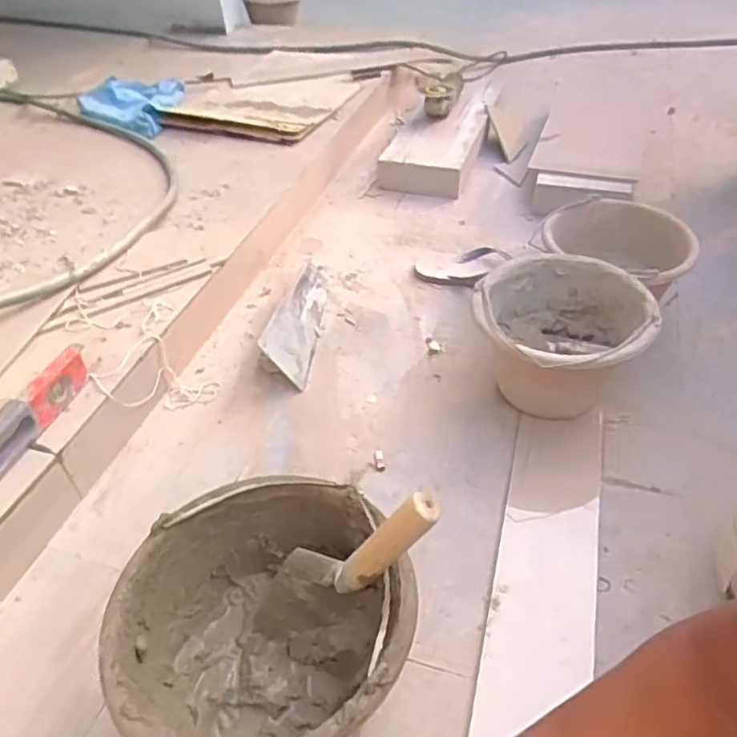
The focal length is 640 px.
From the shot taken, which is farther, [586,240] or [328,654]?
[586,240]

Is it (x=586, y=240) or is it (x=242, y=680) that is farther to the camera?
(x=586, y=240)

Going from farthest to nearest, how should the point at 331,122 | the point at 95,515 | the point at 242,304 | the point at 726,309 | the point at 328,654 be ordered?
1. the point at 331,122
2. the point at 726,309
3. the point at 242,304
4. the point at 95,515
5. the point at 328,654

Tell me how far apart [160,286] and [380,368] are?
0.39 metres

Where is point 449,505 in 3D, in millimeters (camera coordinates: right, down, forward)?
(110, 186, 869)

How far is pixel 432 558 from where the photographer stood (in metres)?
0.81

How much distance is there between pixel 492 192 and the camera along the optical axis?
1.45m

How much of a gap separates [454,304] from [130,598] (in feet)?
2.46

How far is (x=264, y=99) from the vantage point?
1566 millimetres

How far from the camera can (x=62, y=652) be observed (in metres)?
0.74

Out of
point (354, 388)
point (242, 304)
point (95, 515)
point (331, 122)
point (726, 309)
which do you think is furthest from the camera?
point (331, 122)

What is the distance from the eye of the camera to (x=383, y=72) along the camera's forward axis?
172.6 cm

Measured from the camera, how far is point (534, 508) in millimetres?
1022

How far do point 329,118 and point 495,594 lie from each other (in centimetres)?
115.2

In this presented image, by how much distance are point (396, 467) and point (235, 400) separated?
28.1cm

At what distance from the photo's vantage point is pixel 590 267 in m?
0.97

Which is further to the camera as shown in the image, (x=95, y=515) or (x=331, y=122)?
(x=331, y=122)

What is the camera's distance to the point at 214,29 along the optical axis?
1994 mm

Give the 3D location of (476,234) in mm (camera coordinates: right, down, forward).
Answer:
(229, -285, 1364)

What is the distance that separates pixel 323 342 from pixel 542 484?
0.43 metres

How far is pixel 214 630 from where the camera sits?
68.0 centimetres

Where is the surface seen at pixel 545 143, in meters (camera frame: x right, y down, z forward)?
(0.417, -0.531, 1.516)

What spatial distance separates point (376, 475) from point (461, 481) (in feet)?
0.39
